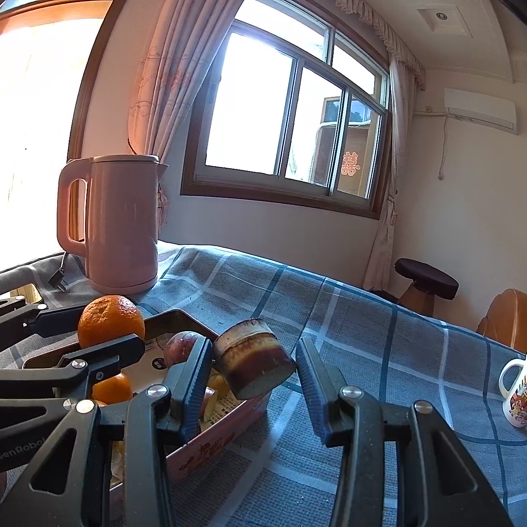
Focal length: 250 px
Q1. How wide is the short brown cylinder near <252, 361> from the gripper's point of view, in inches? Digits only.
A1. 1.2

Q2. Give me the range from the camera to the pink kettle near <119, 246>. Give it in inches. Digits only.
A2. 14.1

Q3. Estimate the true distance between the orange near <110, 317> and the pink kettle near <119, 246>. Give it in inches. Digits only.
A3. 10.8

